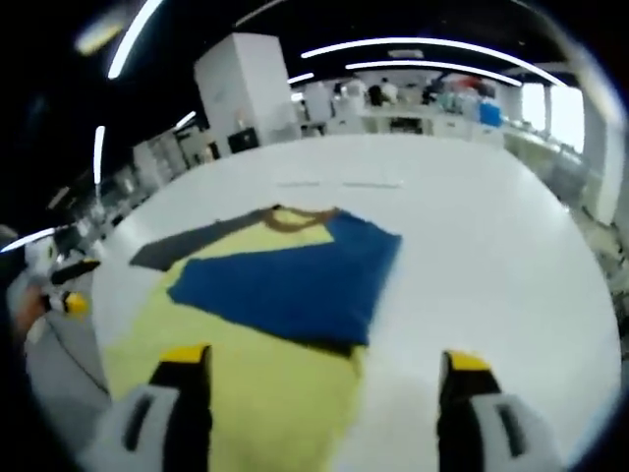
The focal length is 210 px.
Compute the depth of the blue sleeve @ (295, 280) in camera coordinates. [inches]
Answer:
~8.8in
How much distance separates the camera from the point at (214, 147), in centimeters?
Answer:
~288.3cm
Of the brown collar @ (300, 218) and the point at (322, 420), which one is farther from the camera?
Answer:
The brown collar @ (300, 218)
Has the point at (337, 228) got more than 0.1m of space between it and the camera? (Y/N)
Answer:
Y
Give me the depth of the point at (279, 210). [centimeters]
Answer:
~36.0cm
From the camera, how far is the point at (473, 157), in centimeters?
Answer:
~46.0cm
